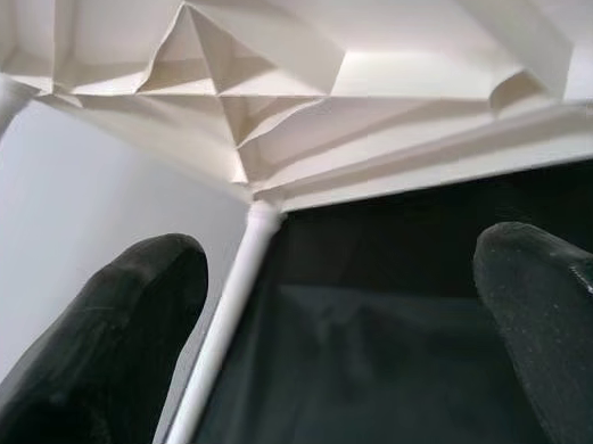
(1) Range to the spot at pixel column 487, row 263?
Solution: 96 mm
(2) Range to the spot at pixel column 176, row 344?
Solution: 86 mm
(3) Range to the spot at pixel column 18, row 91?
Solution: 359 mm
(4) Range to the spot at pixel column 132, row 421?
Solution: 68 mm
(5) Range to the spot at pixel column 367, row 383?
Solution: 386 mm
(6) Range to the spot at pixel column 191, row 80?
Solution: 344 mm
